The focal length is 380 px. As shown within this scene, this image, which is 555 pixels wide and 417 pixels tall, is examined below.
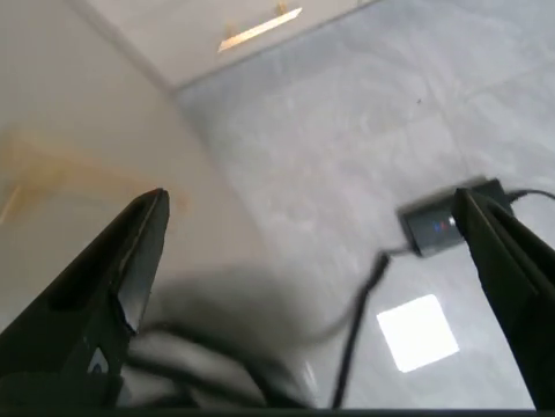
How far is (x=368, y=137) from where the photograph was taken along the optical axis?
0.835 meters

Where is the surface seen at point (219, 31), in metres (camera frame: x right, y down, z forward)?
(-0.093, -0.283, 0.605)

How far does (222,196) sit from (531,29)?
774 millimetres

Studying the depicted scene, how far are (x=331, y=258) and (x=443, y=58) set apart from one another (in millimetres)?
508

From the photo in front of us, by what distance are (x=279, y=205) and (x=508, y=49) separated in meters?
0.608

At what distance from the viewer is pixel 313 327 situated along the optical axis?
0.832 m

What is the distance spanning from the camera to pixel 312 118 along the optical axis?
0.850m

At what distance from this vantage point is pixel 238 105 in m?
0.867

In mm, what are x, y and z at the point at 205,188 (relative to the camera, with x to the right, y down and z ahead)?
(-165, -46, 868)

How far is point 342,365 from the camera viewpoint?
0.820m

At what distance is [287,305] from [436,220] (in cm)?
36.8

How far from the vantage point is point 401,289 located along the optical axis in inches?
31.38

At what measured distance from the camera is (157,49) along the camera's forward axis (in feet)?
1.915

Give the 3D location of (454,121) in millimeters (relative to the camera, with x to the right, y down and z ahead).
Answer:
(389, -191, 813)

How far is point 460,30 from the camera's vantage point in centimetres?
82.1

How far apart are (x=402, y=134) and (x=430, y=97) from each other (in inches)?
4.01

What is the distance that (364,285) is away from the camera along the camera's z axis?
0.813m

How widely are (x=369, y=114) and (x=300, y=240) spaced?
1.054 ft
